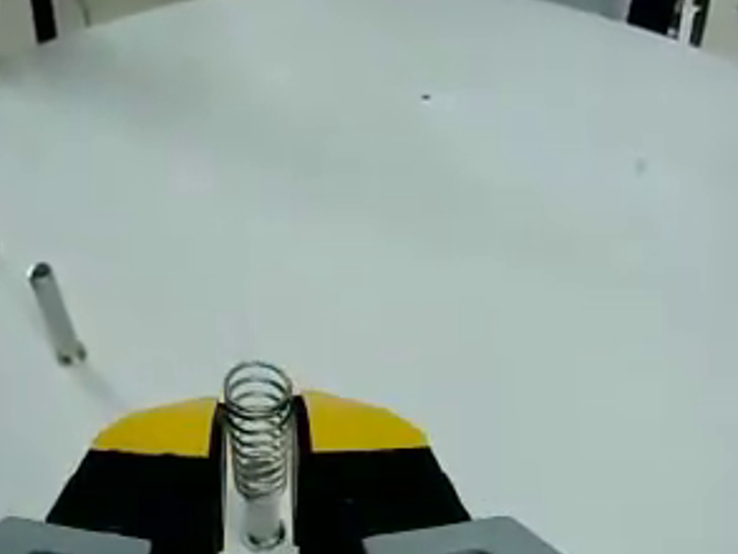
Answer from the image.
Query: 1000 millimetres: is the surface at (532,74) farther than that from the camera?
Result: No
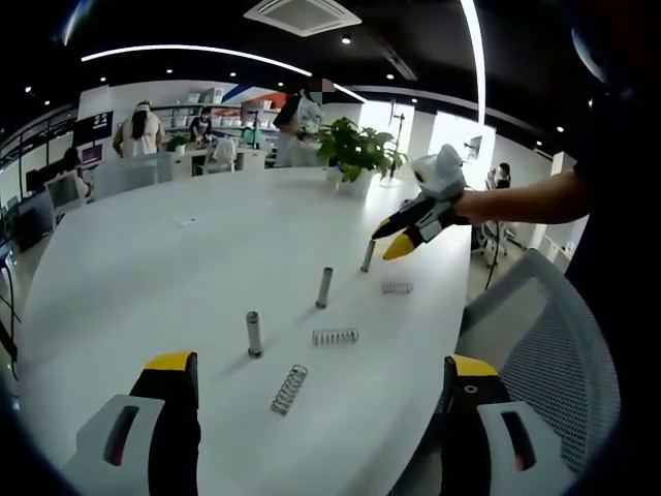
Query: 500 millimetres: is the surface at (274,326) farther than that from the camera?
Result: No
